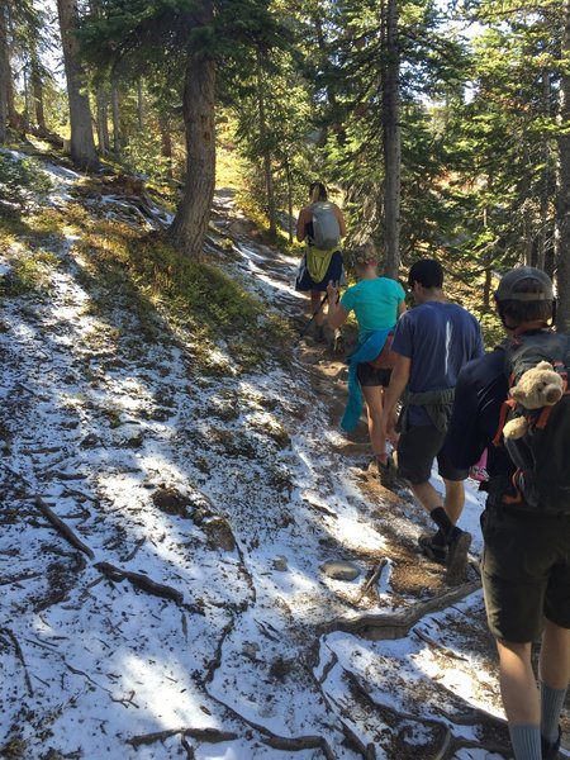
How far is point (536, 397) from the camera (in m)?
2.244
